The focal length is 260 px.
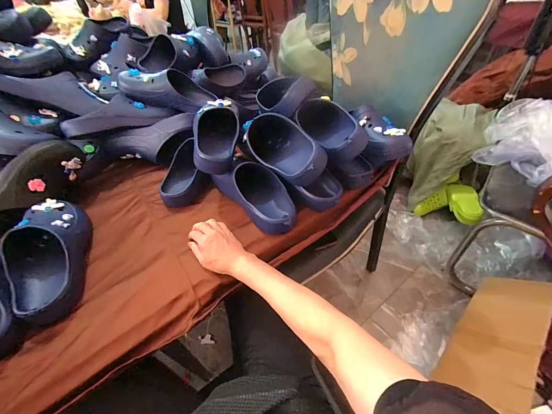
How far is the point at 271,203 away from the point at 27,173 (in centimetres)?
54.8

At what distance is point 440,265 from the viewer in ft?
3.578

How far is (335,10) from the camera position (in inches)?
29.86

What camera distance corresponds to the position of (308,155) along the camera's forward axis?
0.482m

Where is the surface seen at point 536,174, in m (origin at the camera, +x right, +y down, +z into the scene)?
(0.766, -0.097, 0.771)

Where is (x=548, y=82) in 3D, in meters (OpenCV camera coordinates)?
(1.178, -0.537, 1.130)

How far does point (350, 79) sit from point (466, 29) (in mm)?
310

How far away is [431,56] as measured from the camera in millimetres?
580

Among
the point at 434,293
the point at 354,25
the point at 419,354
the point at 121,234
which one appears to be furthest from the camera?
the point at 434,293

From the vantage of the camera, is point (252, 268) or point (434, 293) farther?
point (434, 293)

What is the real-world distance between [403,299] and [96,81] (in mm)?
1342

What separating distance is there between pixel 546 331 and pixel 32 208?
1.239m

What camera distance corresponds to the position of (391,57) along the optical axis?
648 millimetres

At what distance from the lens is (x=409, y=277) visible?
3.606 feet

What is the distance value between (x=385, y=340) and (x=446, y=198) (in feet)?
2.478

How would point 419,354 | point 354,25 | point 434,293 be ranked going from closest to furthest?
1. point 354,25
2. point 419,354
3. point 434,293

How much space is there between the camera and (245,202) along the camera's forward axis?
1.775ft

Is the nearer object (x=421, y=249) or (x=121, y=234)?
(x=121, y=234)

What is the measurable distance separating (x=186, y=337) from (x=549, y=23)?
1.764 meters

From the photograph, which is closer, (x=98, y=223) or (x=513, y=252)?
(x=98, y=223)

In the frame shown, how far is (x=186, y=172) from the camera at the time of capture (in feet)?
2.202

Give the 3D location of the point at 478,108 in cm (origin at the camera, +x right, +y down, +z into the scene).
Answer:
(97.0, -47.3, 125.6)

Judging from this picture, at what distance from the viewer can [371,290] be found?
1.073m
